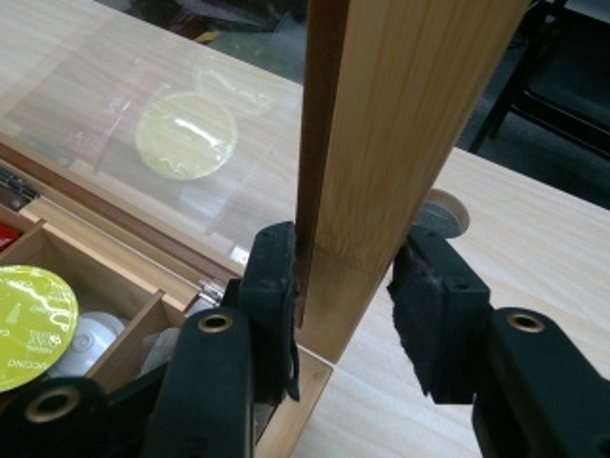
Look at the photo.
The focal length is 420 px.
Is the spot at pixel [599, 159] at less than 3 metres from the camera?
yes

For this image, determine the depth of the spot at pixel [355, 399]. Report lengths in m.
Around 0.234 metres.

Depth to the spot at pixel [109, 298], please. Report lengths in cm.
20.6 centimetres, roughly.

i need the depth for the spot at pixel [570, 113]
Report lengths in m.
Around 0.848 metres.

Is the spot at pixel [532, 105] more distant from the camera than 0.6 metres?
yes

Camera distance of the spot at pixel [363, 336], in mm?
The spot at pixel [363, 336] sits about 257 millimetres away.

